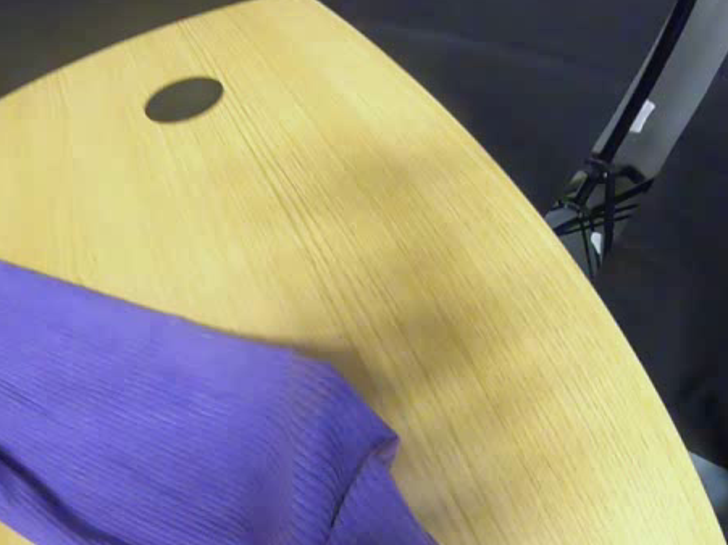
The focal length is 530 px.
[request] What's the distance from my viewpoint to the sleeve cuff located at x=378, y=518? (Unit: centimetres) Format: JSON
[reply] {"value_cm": 14.3}
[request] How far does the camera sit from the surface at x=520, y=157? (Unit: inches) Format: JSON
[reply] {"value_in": 25.7}
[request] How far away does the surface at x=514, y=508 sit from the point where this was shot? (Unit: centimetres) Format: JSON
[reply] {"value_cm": 18.8}
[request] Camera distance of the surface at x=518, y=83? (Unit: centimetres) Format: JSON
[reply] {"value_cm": 53.6}
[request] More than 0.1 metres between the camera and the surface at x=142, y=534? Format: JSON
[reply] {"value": true}
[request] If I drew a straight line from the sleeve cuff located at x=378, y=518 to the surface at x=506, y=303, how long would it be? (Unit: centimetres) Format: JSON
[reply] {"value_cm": 13.6}
